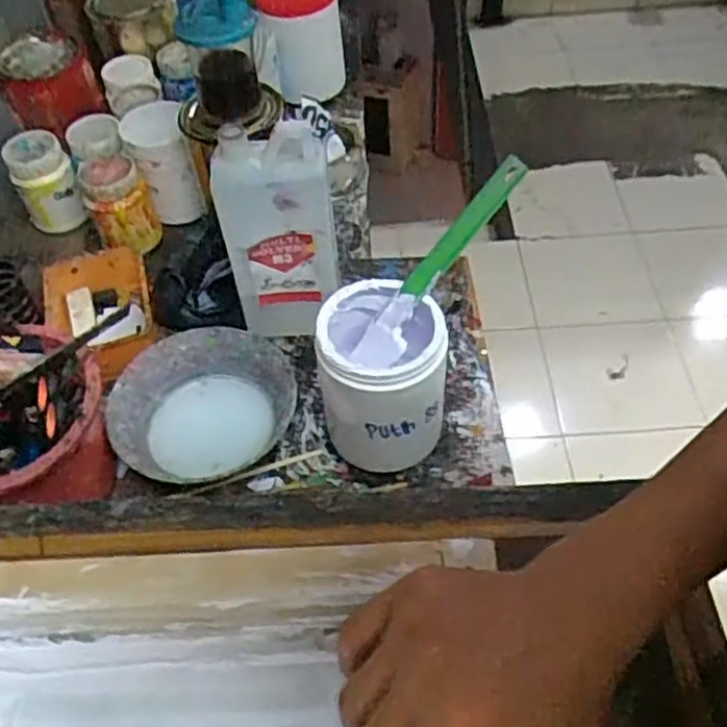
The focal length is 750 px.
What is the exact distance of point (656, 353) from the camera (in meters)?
1.737

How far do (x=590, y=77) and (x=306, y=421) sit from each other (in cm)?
198.7

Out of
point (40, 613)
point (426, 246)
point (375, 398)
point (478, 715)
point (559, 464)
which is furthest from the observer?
point (426, 246)

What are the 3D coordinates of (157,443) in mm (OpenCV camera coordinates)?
(-179, 69, 651)

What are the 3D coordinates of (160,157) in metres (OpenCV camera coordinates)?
(-0.214, -0.218, 0.791)

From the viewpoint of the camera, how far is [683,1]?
7.864 ft

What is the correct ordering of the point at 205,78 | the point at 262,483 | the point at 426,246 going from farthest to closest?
the point at 426,246, the point at 205,78, the point at 262,483

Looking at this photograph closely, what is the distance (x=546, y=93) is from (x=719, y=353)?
1.036m

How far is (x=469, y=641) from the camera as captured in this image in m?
0.283

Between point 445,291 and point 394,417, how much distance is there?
240mm

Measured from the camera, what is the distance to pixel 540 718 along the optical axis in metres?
0.275

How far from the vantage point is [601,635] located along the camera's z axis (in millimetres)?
293

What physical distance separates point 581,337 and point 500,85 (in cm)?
100.1

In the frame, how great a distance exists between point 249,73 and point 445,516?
0.505 metres

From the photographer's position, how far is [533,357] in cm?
178.5

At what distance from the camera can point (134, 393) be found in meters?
0.656

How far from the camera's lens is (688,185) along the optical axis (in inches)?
78.25

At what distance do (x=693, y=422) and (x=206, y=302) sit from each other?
1157 millimetres

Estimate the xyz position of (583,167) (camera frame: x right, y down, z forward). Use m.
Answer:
(0.592, -0.528, 2.008)

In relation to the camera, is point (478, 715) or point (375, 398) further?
point (375, 398)

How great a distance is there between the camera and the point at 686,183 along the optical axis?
6.535ft

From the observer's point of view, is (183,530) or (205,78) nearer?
(183,530)

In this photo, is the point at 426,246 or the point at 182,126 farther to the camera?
the point at 426,246
